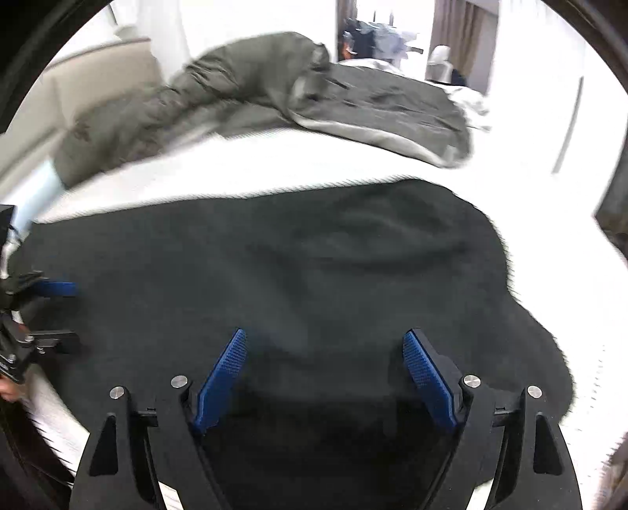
How far do you reckon point [433, 170] is from point [291, 103]?
Options: 71.0 cm | 21.8 cm | 128.2 cm | 39.3 cm
Answer:
39.3 cm
Which is further off, point [157, 112] or point [453, 108]?
Options: point [453, 108] | point [157, 112]
Answer:
point [453, 108]
am i right that point [245, 186] is further from camera than point [439, 102]
Options: Yes | No
Answer:
No
What distance is point [433, 170] from the camera at?
Options: 38.7 cm | 17.8 cm
Answer:
38.7 cm
For this image, determine the depth of point [291, 103].
Options: 51.0 cm | 93.5 cm | 27.8 cm
Answer:
51.0 cm
Taking depth into account, what's the distance between point [453, 108] and point [439, 102]?
Options: 1.4 cm | 2.9 cm | 0.7 cm | 5.7 cm
Answer:
5.7 cm
camera to point [295, 91] distance pls
Options: 51.1 cm | 102.4 cm
Answer:
51.1 cm
